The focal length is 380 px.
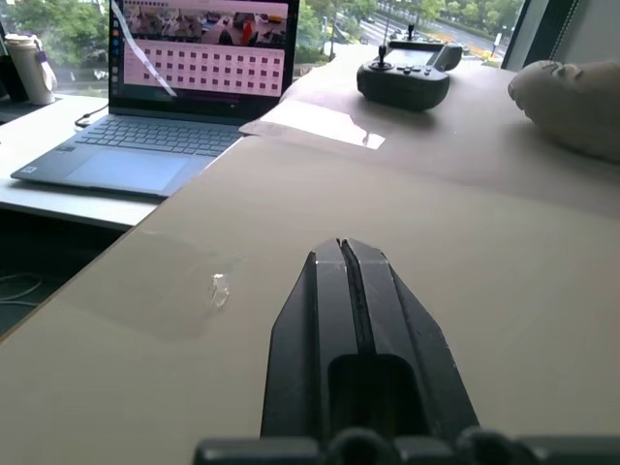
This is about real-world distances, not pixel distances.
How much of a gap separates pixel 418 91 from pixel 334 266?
0.337 meters

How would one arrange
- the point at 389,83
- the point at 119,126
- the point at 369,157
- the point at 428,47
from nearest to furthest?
the point at 369,157, the point at 389,83, the point at 428,47, the point at 119,126

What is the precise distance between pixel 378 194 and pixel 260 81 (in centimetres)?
41.5

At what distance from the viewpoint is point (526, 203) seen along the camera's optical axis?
0.260 metres

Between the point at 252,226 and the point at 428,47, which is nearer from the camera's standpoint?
the point at 252,226

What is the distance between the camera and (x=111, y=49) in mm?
597

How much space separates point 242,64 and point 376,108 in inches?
11.65

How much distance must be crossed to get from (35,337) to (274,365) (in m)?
0.141

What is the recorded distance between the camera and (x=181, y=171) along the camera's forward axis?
1.521 ft

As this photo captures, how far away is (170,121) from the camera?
0.605 metres

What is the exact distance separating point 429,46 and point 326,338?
49.9 centimetres

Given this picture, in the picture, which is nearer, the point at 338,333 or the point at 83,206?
the point at 338,333

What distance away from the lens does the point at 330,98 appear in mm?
405

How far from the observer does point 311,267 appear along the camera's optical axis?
81mm

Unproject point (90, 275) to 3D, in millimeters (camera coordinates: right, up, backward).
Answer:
(-106, -20, -183)

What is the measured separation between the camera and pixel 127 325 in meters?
0.161

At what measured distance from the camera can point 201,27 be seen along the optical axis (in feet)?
1.900

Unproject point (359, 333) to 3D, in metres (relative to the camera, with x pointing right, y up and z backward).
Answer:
(0.009, -0.017, -0.065)

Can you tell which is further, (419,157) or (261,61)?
(261,61)

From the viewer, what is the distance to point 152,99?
0.614m

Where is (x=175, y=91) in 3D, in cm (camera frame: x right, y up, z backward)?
(-21.3, 23.2, -60.8)

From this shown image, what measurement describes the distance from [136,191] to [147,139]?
159 millimetres

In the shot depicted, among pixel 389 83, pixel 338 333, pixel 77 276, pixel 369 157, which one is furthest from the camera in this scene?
pixel 389 83
